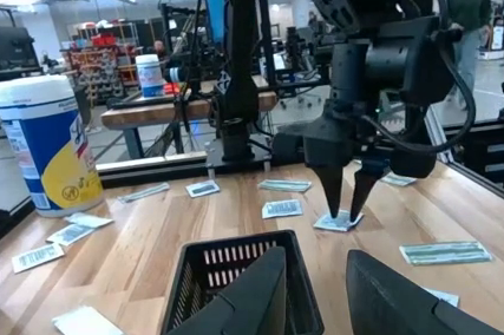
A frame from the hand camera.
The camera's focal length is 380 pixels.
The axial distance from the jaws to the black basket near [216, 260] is 25 cm.
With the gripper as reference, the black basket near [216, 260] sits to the left.
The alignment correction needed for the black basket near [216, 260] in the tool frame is 8 cm left and 13 cm down.
